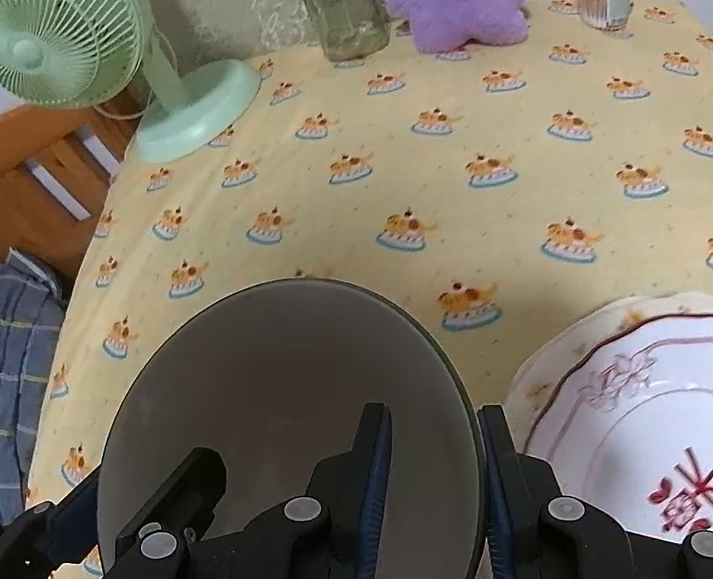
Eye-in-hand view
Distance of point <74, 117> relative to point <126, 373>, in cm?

Approximately 47.8 centimetres.

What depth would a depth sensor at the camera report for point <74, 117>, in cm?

Approximately 59.2 centimetres.

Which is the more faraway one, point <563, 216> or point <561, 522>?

Point <563, 216>.

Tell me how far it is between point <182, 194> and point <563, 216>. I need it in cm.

Approximately 34.9 centimetres.

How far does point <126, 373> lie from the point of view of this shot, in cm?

Approximately 34.8 centimetres.

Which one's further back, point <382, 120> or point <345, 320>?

Point <382, 120>.

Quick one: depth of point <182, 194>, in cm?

Approximately 44.0 centimetres.

